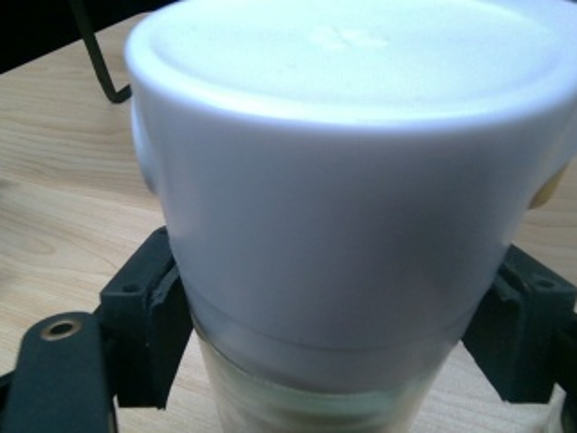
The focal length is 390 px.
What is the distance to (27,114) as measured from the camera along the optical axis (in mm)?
338

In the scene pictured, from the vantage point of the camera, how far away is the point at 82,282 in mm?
196

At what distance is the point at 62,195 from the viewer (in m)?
0.25

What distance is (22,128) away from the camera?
32.0 cm

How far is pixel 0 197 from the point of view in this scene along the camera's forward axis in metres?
0.25

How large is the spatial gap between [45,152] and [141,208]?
11.4cm

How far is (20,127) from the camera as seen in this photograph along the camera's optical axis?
0.32 meters

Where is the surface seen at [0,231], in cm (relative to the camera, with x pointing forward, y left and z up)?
(22.7, 16.9, -0.9)

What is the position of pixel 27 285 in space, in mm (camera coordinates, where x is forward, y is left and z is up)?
(195, 132, -35)

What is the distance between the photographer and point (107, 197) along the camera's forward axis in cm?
25.0

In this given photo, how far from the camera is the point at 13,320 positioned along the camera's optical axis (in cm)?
18.0

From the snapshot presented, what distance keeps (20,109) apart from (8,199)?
0.14 meters

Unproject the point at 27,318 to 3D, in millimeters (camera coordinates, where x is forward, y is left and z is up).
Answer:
(181, 122, -48)

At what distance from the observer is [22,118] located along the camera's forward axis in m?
0.33
